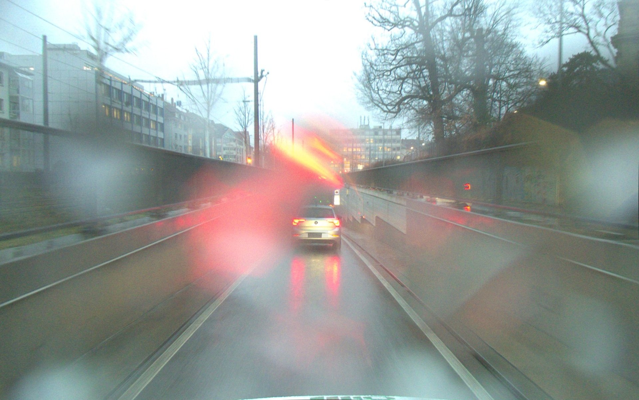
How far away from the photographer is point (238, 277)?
10.8m

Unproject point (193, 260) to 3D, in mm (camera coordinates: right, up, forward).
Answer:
(-2334, -1079, 9526)

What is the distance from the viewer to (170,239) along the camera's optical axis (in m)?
7.88

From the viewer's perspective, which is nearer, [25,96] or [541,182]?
[541,182]

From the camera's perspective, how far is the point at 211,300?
26.5 ft

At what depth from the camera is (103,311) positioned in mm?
5405

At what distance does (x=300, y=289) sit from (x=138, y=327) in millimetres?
10733

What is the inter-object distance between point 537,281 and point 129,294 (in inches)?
192

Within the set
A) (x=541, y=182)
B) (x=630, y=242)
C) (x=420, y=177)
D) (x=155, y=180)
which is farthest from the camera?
(x=420, y=177)

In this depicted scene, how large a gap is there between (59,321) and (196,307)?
2.83 meters

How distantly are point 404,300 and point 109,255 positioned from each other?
15.1 feet

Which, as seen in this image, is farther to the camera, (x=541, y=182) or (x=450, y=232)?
(x=450, y=232)

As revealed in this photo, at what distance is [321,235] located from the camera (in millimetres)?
17051

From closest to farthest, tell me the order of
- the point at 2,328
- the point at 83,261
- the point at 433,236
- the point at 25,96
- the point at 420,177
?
the point at 2,328
the point at 83,261
the point at 433,236
the point at 420,177
the point at 25,96

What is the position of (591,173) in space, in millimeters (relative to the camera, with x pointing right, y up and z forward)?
(2820, 237, 5680)

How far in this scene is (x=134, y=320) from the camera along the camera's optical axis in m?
6.47

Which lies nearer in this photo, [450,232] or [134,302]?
[134,302]

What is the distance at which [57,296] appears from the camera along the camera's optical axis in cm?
443

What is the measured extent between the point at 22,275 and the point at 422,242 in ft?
35.1

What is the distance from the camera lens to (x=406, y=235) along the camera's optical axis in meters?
16.1

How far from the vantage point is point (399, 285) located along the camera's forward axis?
9902mm

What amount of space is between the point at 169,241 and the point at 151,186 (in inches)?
31.6

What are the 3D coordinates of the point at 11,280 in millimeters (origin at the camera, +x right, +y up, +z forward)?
(-2216, -563, 3806)
